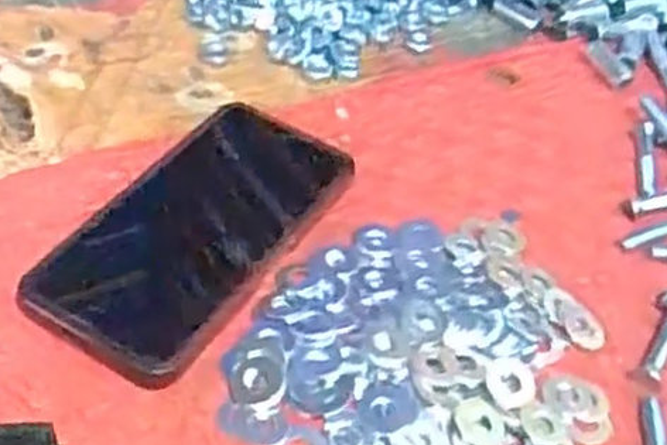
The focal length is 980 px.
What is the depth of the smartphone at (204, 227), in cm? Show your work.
Opposite edges: (282, 121), (82, 348)
Real size across the line of sight ≈ 13.8 cm
Size in the image = √((282 − 82)² + (348 − 121)²) = 303 px
Depth = focal length × real size ÷ size in the image = 980 × 13.8 ÷ 303 = 44.6 cm
